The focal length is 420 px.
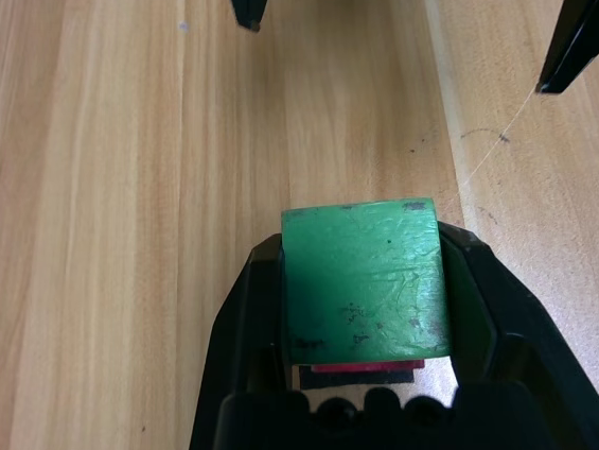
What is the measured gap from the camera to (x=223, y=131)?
22.5cm

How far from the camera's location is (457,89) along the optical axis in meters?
0.212

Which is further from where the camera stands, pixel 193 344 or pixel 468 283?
pixel 193 344

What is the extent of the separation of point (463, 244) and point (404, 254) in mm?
14

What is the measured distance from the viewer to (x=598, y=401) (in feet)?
0.215

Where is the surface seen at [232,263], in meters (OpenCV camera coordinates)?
(-0.032, 0.019, 0.204)

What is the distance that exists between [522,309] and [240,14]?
10.0cm

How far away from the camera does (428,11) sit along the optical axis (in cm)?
22.7

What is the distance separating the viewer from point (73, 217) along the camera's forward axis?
8.76 inches

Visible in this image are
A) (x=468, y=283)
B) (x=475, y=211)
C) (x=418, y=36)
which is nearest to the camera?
(x=468, y=283)

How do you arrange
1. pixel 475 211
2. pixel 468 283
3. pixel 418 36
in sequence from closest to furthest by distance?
pixel 468 283 < pixel 475 211 < pixel 418 36

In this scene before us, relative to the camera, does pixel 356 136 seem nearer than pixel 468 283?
No

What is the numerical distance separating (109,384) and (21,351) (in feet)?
0.166

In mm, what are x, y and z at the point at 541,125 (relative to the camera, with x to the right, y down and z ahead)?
(117, -48, 200)

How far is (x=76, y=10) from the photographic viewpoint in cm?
26.2

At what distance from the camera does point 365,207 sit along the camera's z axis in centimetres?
10.9

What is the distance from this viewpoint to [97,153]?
0.760ft

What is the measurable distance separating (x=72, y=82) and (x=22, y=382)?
0.546 feet

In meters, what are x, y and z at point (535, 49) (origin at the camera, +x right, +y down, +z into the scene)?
(0.121, -0.090, 0.212)

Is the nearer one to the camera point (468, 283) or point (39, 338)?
point (468, 283)

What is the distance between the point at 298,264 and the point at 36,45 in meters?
0.251

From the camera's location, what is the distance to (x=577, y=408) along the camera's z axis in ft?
0.212

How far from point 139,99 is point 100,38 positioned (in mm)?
53
